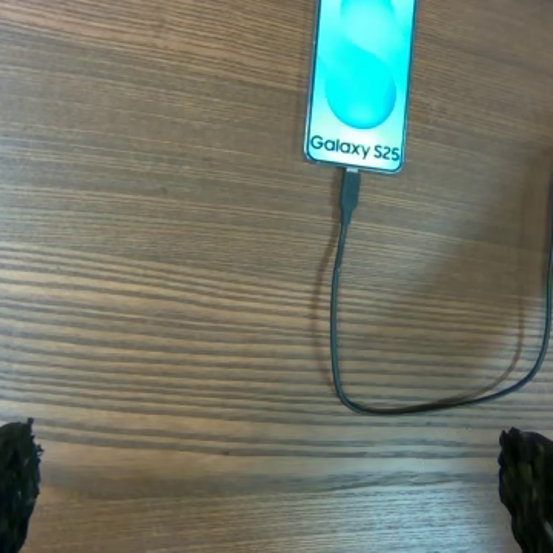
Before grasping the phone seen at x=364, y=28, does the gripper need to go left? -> no
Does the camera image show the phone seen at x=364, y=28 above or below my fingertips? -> above
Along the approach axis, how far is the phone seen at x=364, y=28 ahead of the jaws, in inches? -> 11.6
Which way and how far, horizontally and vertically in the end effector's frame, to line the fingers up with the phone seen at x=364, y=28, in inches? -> 2.2 right, then 3.0 up
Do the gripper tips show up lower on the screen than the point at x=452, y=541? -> no
